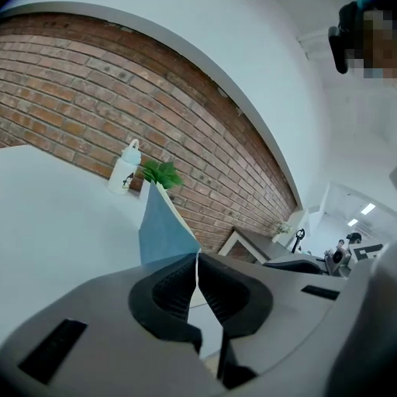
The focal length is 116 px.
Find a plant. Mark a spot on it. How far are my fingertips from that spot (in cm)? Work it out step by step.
Where the fingertips would meet: pixel (203, 250), depth: about 11.0 cm
Plant: pixel (160, 172), depth: about 45.1 cm
Ahead = object depth - fingertip depth = 45.1 - 11.0 = 34.1 cm
Right of the fingertips: about -14.7 cm
Down from the fingertips: about -15.3 cm
Straight-line distance = sqrt(ahead^2 + right^2 + down^2) = sqrt(34.1^2 + (-14.7)^2 + (-15.3)^2) = 40.2 cm
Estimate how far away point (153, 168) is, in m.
0.444
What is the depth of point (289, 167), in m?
0.854
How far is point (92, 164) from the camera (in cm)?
42.1
